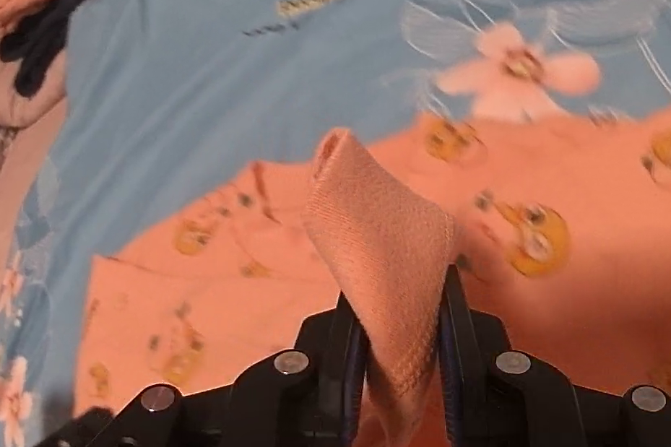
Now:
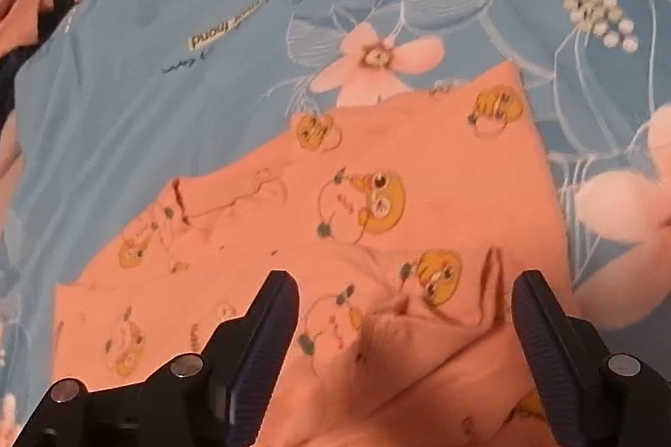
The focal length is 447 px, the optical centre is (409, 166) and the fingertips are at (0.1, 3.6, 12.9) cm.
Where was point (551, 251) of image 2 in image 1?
out of view
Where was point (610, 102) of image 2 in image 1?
out of view
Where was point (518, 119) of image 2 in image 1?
out of view
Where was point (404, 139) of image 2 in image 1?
[565, 172]
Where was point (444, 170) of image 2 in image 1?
[616, 216]
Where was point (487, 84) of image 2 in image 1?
[661, 126]
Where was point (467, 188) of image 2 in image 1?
[642, 243]
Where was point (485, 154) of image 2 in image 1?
[666, 207]
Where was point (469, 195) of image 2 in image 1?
[644, 251]
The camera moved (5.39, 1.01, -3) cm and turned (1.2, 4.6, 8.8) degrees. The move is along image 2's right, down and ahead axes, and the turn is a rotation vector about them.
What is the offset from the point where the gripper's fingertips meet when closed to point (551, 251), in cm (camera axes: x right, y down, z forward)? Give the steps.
Same point in image 1: out of view, so can't triangulate
Depth by eye ≈ 16.1 cm
Right of the camera ≈ 5.4 cm
Down from the camera ≈ 3.2 cm
From the fingertips = (right, down, depth) − fingertips = (5.4, 3.2, 16.1) − (0.1, 3.6, 12.9) = (5.3, -0.4, 3.2) cm
Between the fingers? no
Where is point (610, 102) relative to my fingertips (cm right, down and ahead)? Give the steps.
Same point in image 1: out of view, so can't triangulate
Depth by eye ≈ 18.4 cm
Right of the camera ≈ 9.0 cm
Down from the camera ≈ -2.9 cm
From the fingertips = (right, down, depth) − fingertips = (9.0, -2.9, 18.4) − (0.1, 3.6, 12.9) = (8.9, -6.5, 5.5) cm
Between the fingers? no
